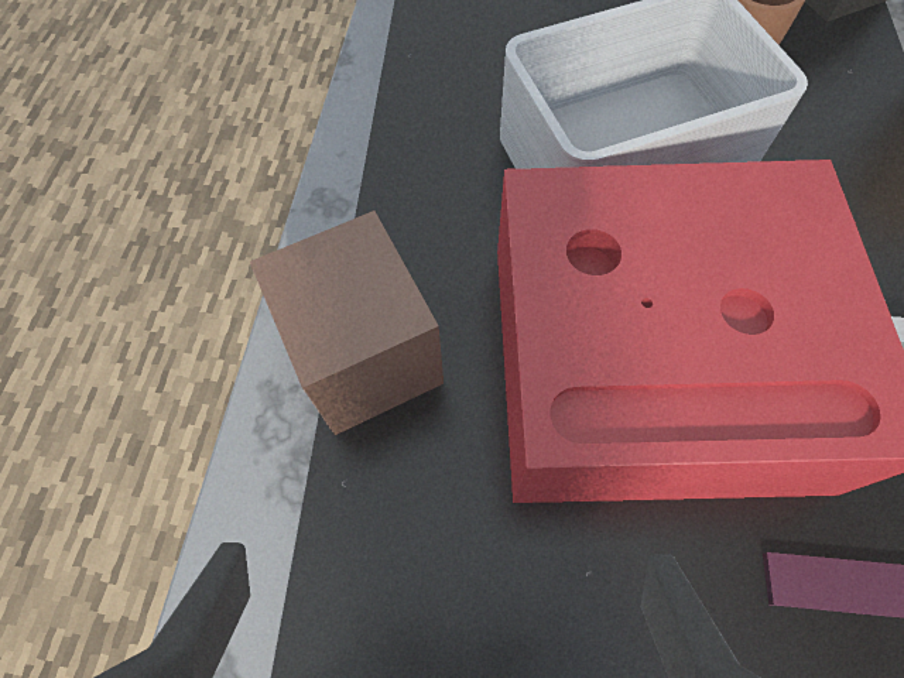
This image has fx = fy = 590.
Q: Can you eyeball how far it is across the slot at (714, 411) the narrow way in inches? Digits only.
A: 0.8
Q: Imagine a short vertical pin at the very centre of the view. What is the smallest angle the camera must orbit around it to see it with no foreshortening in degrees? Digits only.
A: 64
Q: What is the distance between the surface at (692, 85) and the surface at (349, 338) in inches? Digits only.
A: 10.7
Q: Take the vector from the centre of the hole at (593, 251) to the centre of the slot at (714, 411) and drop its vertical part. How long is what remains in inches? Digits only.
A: 3.0
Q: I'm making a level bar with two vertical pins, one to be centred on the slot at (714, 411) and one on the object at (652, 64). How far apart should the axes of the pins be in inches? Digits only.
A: 7.1
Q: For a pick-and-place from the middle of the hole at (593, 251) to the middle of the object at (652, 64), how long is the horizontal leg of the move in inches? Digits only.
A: 4.8
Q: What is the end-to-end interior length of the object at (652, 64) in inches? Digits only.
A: 4.6
